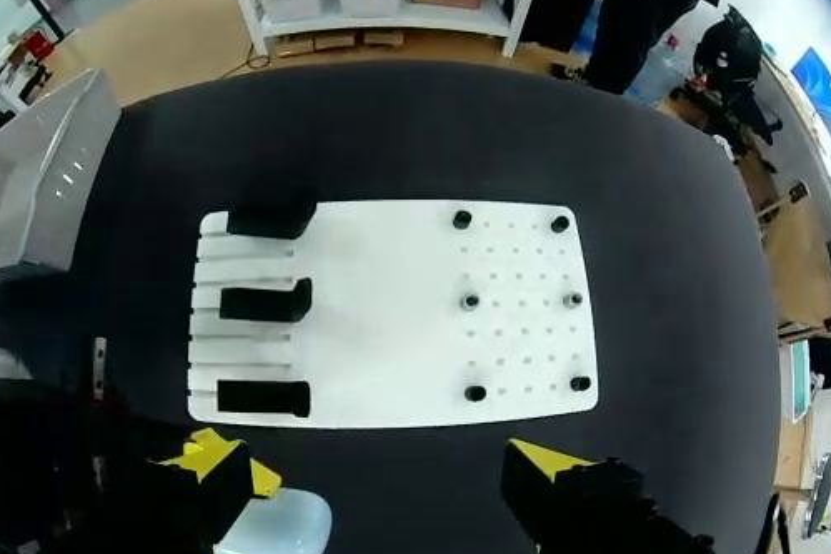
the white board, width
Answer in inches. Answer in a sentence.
Side to side, the width of the white board is about 6.1 in.
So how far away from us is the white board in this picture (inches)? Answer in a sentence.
From where the picture was taken, the white board is about 9.0 in away.
